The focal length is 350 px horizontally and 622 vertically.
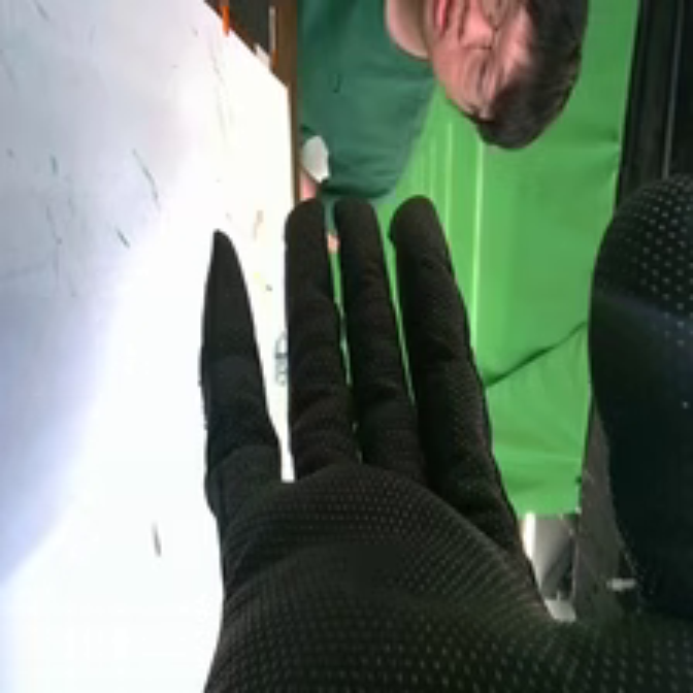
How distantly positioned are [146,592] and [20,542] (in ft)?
0.258

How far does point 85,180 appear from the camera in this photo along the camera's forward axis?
15.5 cm

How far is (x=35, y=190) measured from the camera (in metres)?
0.132

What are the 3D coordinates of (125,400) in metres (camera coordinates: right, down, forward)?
(-0.116, 0.016, 0.179)

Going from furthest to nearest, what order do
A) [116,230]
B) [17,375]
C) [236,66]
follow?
[236,66]
[116,230]
[17,375]

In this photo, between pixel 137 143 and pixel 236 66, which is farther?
pixel 236 66

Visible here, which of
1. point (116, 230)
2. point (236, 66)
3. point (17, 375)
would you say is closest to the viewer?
point (17, 375)

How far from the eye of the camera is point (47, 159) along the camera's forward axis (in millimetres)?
137

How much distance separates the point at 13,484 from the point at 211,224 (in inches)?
6.78

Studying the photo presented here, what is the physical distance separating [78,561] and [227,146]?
0.710ft

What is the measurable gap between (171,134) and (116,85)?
48 millimetres

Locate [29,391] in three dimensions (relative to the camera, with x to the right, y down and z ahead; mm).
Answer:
(-120, 10, 130)

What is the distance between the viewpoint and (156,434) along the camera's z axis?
0.204m

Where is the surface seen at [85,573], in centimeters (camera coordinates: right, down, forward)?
(-11.8, 5.8, 15.5)

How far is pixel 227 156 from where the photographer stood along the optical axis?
1.004 feet

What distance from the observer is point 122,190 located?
0.582 ft

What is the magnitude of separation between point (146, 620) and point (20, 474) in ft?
0.302

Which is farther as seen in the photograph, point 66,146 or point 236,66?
point 236,66

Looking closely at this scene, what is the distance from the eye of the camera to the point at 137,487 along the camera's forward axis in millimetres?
188

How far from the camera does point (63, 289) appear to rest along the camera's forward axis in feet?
0.472

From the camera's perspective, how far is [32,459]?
0.131 meters
